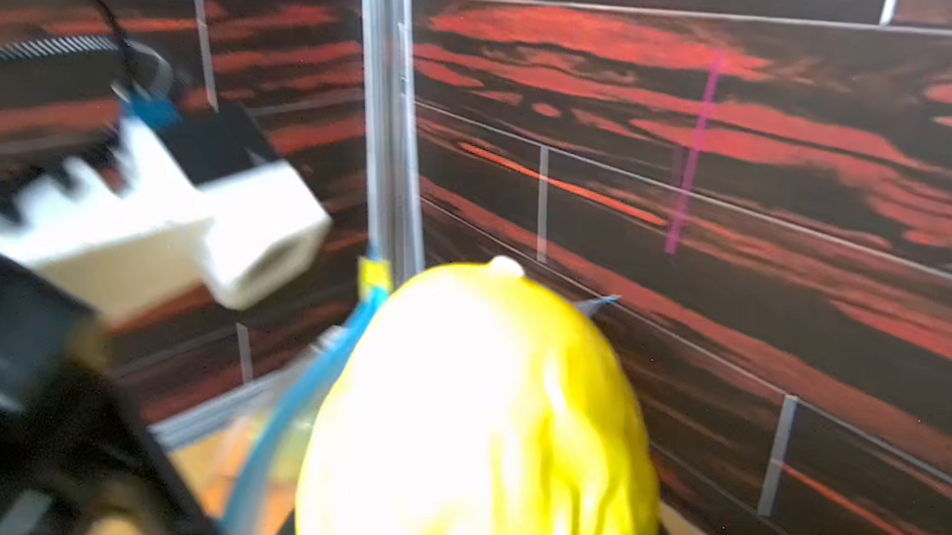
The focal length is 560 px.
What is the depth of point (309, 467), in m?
0.082
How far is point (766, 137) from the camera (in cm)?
35.1
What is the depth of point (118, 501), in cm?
10.6
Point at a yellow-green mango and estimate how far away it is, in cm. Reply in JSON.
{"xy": [476, 476], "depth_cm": 6.9}
